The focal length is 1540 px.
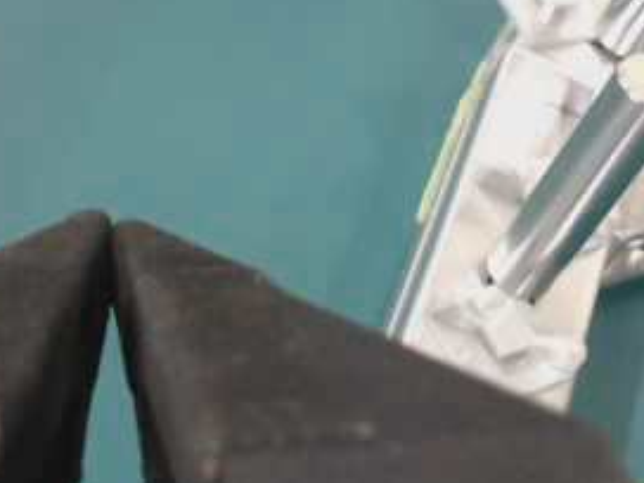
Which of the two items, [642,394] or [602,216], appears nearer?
[602,216]

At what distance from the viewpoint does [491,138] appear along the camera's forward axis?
298 millimetres

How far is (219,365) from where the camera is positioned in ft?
0.326

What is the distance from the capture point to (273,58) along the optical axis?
0.339 metres

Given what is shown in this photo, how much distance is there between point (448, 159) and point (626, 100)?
0.091 m

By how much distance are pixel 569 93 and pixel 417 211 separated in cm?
3.9

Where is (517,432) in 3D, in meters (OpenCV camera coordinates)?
(0.011, 0.011, 0.088)

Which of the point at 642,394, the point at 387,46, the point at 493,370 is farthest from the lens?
the point at 387,46

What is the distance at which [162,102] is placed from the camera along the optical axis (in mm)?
321

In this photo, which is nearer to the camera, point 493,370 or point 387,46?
point 493,370

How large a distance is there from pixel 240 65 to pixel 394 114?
0.035 m

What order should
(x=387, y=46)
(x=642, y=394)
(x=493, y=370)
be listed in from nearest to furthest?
1. (x=493, y=370)
2. (x=642, y=394)
3. (x=387, y=46)

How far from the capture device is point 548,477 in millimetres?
83

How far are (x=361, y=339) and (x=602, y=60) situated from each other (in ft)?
0.708

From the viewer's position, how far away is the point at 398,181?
0.327 metres

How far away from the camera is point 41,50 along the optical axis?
32.0cm

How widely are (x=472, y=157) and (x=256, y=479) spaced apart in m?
0.217

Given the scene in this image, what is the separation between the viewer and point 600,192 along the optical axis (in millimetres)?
249

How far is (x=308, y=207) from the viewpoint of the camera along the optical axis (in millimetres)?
316

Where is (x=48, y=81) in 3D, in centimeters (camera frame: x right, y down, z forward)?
(-5.7, -3.3, 31.5)

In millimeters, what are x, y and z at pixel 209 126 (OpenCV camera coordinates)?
(-23, -24, 321)
